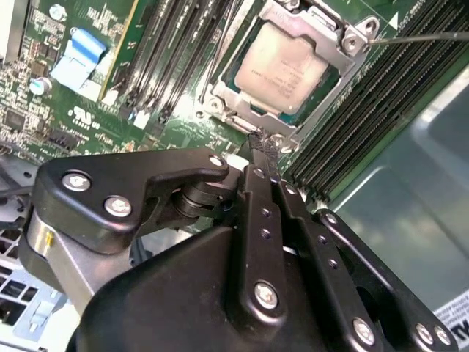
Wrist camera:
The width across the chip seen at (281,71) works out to 0.043 meters.
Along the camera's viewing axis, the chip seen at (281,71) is 0.163 meters out.
